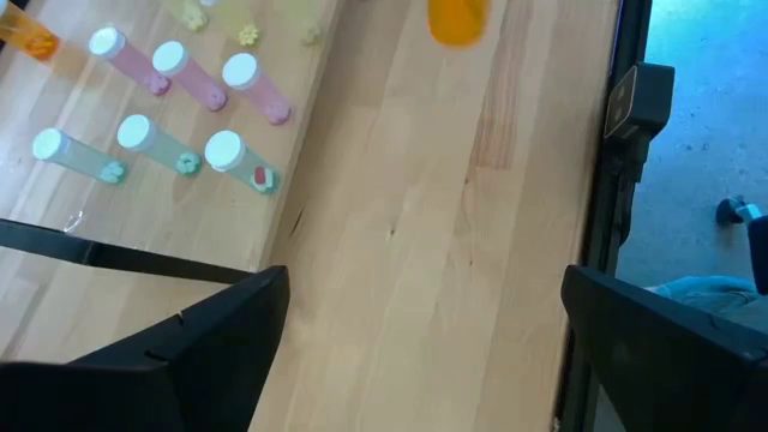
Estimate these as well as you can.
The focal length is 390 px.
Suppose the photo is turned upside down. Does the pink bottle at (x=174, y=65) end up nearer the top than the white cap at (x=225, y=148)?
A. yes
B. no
B
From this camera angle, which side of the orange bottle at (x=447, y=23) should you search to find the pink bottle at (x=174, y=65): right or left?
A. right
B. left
B
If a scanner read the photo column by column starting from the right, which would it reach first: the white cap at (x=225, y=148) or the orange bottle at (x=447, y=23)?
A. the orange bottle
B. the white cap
A
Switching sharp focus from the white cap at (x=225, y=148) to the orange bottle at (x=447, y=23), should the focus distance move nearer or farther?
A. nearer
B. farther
B
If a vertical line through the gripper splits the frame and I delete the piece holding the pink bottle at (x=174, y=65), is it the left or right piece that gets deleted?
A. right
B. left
B
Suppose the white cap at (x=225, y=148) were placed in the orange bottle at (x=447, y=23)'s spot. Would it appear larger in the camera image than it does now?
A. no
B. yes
A
